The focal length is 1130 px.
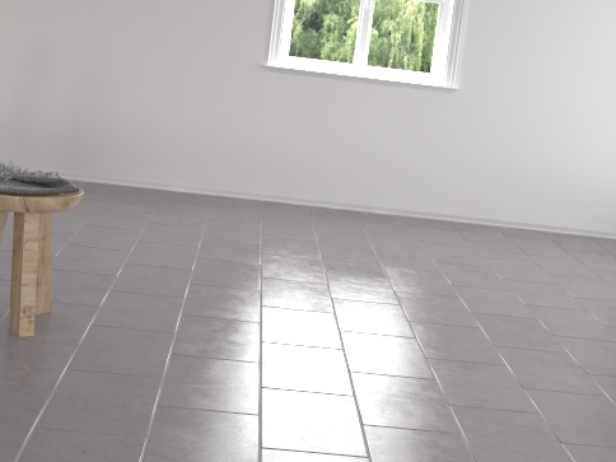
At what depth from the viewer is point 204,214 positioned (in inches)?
256

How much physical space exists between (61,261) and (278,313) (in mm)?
1068

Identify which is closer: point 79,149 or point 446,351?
point 446,351

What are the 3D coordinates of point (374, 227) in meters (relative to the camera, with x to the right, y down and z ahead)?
(0.40, -0.02, 6.73)

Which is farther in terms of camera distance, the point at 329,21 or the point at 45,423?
the point at 329,21

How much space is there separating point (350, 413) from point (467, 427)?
36 cm

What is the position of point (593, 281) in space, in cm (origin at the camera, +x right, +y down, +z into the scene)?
(150, 27, 590)

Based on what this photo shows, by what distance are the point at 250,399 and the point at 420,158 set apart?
3.90 metres

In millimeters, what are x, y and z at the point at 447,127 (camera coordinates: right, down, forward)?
(892, -659, 7169)

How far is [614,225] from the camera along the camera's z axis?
733 cm

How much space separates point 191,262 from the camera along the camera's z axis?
525cm

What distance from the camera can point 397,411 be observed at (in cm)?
356

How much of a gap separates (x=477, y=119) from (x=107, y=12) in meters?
2.42

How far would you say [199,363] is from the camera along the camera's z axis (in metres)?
3.81

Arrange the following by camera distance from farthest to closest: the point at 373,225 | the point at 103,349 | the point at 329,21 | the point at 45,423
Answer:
the point at 329,21 > the point at 373,225 > the point at 103,349 > the point at 45,423

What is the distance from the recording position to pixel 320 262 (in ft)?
18.3

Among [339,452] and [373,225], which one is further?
[373,225]

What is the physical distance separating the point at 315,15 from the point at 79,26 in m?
1.48

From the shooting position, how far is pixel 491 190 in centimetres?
726

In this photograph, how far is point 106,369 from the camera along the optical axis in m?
3.64

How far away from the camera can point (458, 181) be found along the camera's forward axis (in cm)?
724

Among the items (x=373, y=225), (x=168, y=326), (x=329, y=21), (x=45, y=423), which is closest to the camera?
(x=45, y=423)

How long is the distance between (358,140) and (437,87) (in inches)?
23.8
